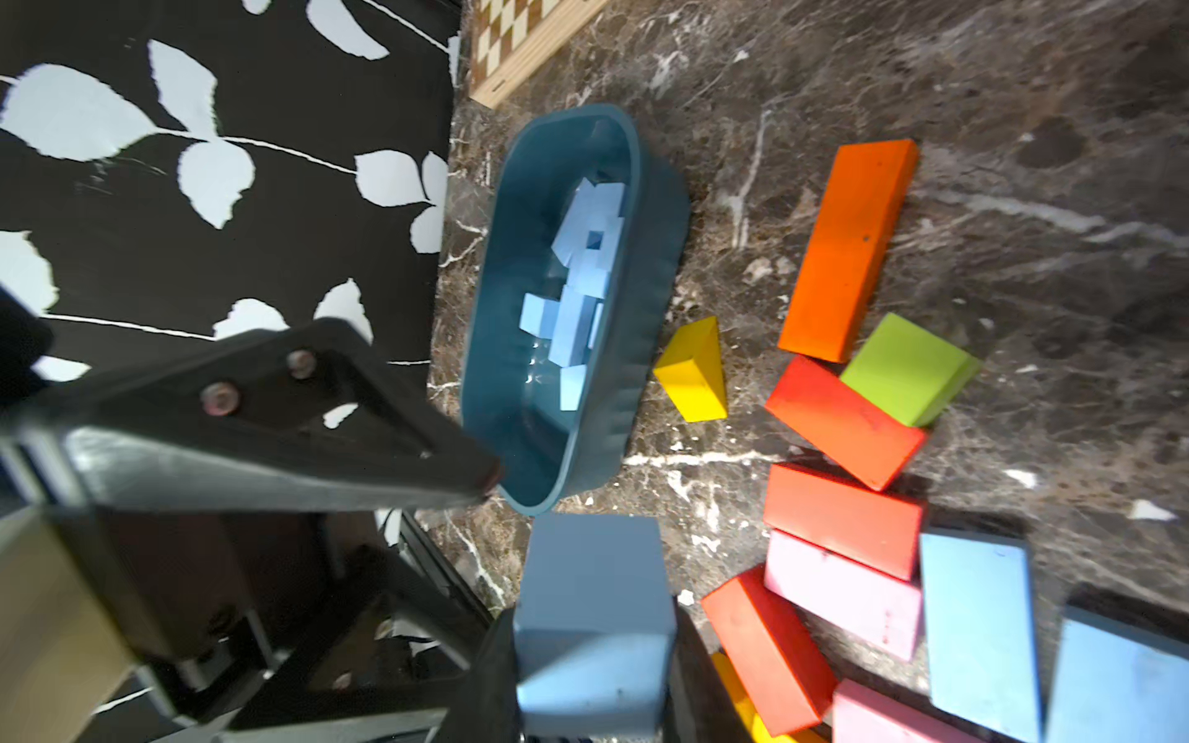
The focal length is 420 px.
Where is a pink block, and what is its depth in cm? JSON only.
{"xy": [856, 597], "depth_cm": 17.8}
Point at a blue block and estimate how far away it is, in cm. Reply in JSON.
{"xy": [984, 687], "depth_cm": 14.7}
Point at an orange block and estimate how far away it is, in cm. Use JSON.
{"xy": [873, 168], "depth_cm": 18.0}
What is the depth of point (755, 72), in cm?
23.9
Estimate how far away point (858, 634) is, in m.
0.177
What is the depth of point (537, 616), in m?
0.078
